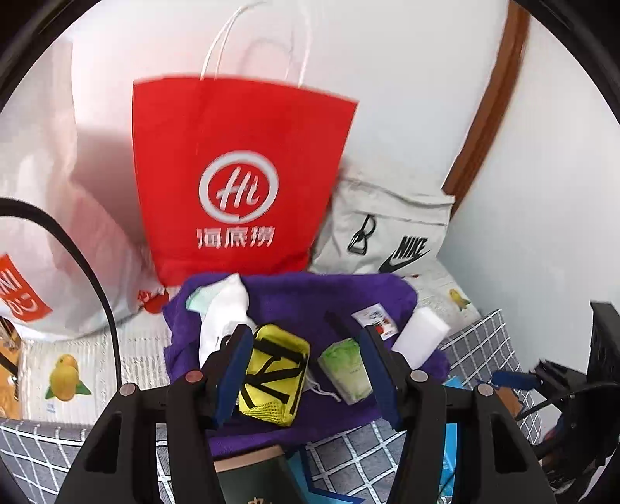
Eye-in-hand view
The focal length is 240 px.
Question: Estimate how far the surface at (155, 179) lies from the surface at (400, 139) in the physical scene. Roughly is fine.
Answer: about 19 inches

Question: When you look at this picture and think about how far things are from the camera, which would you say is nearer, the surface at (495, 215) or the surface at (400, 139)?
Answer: the surface at (400, 139)

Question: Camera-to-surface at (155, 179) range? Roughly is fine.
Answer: about 8 inches

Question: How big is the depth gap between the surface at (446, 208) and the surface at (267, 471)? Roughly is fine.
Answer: about 12 inches

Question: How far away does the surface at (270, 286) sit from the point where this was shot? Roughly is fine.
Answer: about 13 inches

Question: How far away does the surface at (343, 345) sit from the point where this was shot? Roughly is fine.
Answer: about 11 inches

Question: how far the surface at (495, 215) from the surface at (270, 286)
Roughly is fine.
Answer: about 25 inches

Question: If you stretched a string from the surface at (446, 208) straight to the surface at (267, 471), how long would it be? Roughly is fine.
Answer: about 21 inches

